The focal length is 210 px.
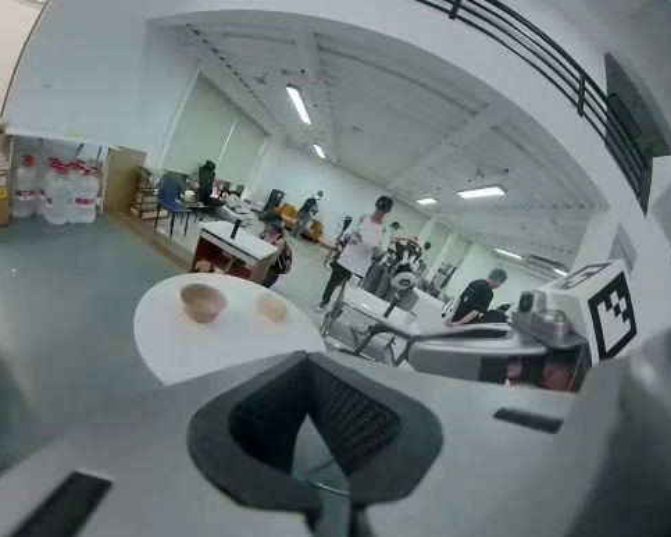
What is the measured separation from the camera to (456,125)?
2062 millimetres

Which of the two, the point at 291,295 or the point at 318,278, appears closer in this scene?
the point at 291,295

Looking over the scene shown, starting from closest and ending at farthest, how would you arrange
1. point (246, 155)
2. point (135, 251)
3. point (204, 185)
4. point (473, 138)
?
point (135, 251), point (473, 138), point (204, 185), point (246, 155)

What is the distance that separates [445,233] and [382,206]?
4233 millimetres

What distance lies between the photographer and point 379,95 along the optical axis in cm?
214.9

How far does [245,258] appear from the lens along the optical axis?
1509 millimetres

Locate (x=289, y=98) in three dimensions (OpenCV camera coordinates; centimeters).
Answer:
(-78.1, -322.8, 317.3)

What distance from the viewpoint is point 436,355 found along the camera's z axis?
5.72 inches

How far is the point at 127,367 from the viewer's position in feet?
2.17

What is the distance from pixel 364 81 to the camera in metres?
1.97

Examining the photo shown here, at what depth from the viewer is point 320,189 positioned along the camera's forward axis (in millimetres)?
5452

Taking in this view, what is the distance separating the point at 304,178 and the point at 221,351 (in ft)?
18.65

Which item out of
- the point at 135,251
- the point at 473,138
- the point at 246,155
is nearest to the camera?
the point at 135,251

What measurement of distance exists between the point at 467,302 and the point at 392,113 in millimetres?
2856

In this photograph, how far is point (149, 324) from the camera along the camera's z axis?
32.9 cm

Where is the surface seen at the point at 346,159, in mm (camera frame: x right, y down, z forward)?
(349, -2874, 5130)

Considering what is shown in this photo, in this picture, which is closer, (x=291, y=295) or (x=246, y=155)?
(x=291, y=295)

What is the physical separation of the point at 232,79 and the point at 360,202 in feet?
13.49

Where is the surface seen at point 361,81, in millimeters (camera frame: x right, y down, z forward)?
(393, -2238, 1994)

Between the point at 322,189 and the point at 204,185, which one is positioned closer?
the point at 204,185

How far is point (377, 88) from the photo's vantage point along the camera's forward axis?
2.03 meters

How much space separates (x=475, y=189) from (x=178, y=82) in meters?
4.81

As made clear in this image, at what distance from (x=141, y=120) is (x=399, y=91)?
3.33m
